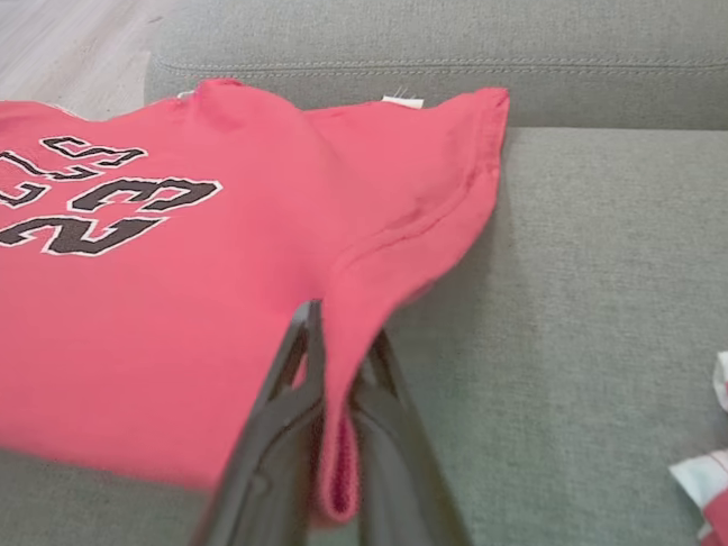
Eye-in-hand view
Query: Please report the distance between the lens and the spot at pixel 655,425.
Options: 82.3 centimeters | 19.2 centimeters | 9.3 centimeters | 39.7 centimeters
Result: 19.2 centimeters
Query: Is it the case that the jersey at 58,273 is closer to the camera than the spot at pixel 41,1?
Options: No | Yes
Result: Yes
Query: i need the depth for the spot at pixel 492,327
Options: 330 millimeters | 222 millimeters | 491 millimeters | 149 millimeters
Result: 222 millimeters
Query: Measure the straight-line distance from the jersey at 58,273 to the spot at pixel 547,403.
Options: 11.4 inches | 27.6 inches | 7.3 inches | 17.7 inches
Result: 7.3 inches
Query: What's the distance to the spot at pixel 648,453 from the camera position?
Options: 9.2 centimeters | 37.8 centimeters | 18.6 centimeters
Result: 18.6 centimeters
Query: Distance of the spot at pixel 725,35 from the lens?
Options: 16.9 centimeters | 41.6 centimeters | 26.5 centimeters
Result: 41.6 centimeters
